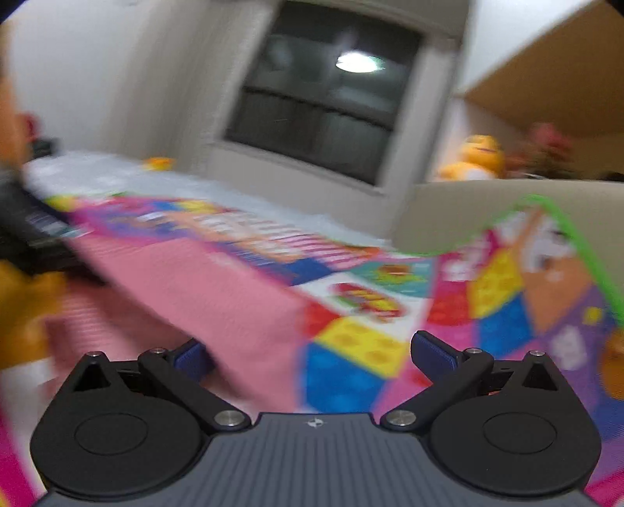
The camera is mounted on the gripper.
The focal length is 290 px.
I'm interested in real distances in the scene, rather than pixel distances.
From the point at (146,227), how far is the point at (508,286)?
2.0 ft.

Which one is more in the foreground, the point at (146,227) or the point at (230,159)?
The point at (146,227).

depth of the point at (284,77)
6.8 ft.

